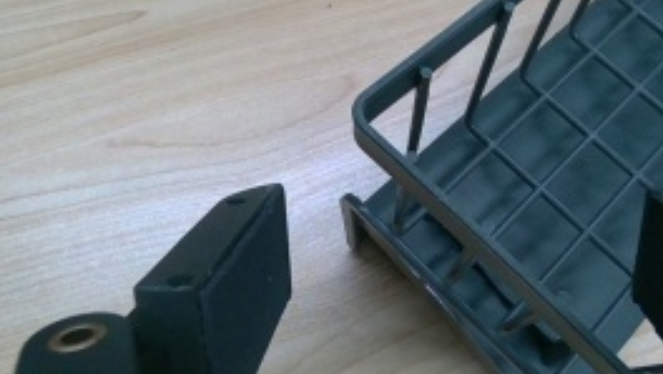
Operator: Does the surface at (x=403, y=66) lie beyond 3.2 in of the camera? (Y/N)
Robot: Y.
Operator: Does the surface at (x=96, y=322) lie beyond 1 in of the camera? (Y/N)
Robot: Y.
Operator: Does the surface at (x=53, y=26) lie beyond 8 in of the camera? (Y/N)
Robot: Y.
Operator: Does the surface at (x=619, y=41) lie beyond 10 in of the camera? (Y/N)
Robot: N.
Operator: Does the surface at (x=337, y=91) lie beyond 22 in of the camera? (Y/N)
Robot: N.
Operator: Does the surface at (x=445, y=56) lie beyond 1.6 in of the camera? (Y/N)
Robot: Y.
